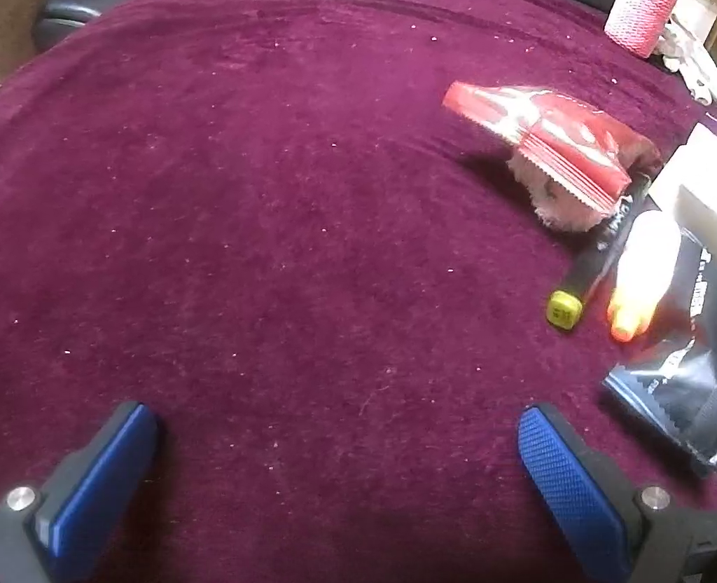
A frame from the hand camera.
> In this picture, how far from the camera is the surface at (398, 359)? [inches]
5.2 in
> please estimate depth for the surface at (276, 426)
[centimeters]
11.2 cm
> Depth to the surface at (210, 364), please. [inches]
4.7 in
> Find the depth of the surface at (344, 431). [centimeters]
11.5 cm
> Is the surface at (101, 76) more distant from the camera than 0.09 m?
Yes
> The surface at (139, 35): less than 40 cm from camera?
Yes
